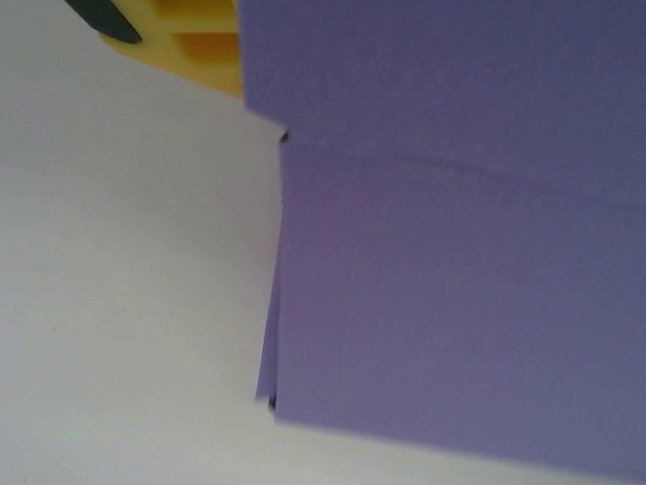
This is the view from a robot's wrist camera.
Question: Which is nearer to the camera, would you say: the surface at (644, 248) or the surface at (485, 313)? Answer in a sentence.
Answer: Pretty sure it's the surface at (644, 248).

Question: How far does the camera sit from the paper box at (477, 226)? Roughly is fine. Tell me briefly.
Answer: About 11 cm from the camera.

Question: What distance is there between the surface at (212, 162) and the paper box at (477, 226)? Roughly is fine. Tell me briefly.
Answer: Roughly 9 cm.

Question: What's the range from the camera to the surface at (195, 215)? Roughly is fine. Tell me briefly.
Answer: About 15 cm from the camera.

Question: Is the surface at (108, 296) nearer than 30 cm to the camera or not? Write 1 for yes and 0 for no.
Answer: 1

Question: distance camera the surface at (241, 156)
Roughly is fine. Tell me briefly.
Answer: Close to 14 cm.

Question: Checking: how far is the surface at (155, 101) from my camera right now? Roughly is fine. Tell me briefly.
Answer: Roughly 14 cm from the viewpoint.

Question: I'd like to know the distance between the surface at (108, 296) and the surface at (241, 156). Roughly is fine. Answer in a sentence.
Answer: The distance is about 8 cm.

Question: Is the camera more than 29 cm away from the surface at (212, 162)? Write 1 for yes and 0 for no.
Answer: 0

